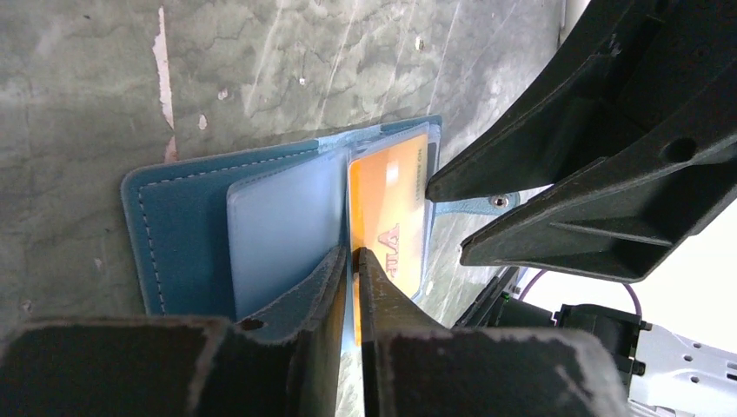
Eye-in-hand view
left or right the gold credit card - Right.
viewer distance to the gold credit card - 15 cm.
